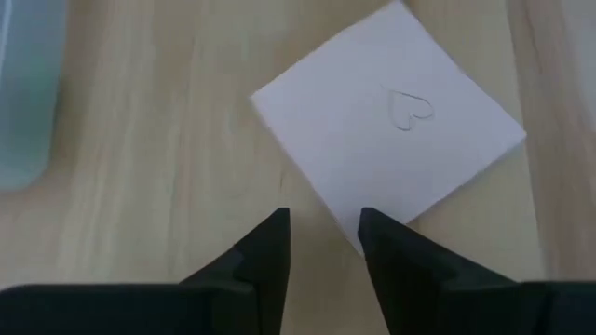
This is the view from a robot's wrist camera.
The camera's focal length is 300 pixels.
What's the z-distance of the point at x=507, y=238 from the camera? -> Approximately 0.097 metres.
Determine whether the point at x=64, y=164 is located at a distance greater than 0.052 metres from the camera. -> yes
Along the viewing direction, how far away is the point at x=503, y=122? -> That's 0.104 metres.
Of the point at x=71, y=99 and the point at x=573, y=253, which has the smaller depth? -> The point at x=573, y=253, by the look of it.
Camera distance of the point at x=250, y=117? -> Maybe 0.114 metres.
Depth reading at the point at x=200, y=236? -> Approximately 0.107 metres.
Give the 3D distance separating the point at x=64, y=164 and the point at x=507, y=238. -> About 0.166 metres apart.
